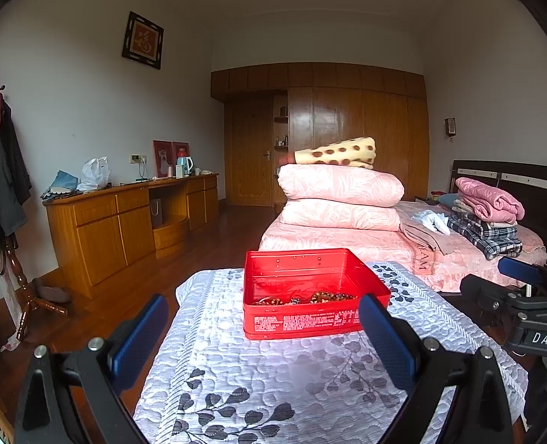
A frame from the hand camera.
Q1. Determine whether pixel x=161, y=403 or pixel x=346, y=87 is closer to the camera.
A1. pixel x=161, y=403

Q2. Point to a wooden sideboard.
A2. x=131, y=225

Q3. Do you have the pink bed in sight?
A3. yes

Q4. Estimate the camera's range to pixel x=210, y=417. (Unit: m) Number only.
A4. 0.2

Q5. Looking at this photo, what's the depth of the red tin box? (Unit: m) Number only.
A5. 0.3

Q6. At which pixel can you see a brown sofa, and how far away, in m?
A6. brown sofa not found

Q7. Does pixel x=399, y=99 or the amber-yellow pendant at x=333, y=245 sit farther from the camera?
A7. not in the image

